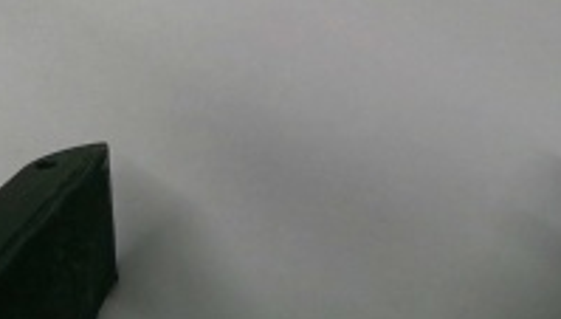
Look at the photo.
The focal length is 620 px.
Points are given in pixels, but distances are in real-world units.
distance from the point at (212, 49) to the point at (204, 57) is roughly 3 millimetres
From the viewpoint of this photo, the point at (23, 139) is 115 millimetres away.
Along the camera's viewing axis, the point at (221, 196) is 109 millimetres out.
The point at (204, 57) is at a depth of 122 millimetres.
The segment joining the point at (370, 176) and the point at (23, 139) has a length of 65 millimetres.
